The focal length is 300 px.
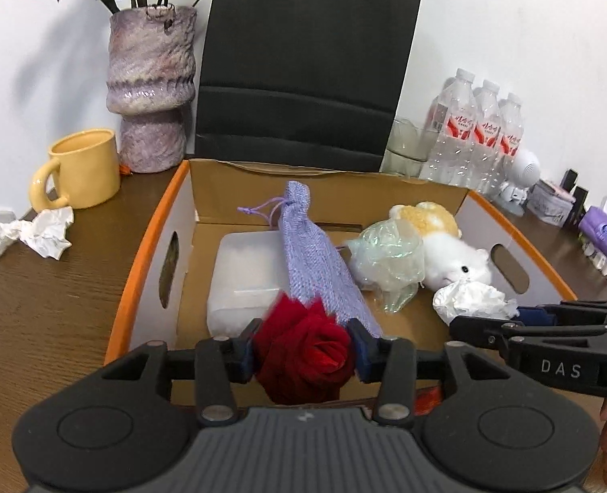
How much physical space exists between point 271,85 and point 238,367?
337 mm

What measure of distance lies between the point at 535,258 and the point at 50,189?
1.903 feet

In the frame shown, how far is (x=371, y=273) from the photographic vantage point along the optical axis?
0.217 metres

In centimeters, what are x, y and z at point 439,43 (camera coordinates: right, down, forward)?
(22.9, -34.7, 38.7)

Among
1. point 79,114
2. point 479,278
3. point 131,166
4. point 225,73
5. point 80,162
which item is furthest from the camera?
point 79,114

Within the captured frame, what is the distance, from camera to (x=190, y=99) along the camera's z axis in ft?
1.194

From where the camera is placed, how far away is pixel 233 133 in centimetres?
36.2

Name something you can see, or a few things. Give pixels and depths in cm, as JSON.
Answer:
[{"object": "paper ball", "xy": [469, 299], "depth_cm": 19.1}, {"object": "white plastic case", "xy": [243, 279], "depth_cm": 18.6}, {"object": "purple vase", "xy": [151, 86], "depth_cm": 30.7}, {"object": "black paper bag", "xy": [303, 70], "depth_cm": 32.4}, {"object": "orange cardboard box", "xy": [146, 258], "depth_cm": 15.2}, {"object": "yellow mug", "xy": [82, 170], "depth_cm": 27.2}]

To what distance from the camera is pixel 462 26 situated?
36.2 centimetres

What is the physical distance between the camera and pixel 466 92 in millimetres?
408

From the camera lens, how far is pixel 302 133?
0.371 meters

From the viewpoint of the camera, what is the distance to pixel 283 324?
124 millimetres

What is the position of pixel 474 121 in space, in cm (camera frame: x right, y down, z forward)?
(29.3, -21.6, 42.6)

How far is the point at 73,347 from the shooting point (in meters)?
0.163

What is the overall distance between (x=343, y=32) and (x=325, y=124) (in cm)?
12.6

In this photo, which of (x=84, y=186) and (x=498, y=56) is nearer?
(x=84, y=186)

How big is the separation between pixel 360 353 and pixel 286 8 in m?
0.369

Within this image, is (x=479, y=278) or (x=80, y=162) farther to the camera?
(x=80, y=162)
